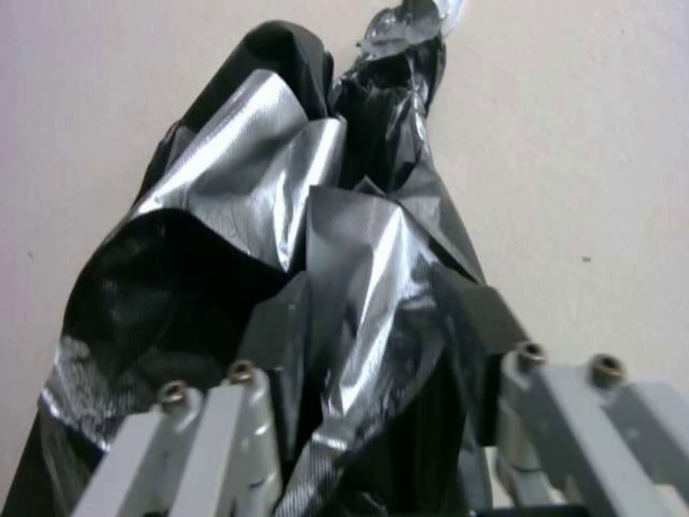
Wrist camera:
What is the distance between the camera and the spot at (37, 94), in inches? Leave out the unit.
14.5

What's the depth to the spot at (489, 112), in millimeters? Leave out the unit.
251

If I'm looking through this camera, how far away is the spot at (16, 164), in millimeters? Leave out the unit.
378

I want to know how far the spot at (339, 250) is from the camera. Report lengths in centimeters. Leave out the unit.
12.5

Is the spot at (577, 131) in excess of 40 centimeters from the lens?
No.

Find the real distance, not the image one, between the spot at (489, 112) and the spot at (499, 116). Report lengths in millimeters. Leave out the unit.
7

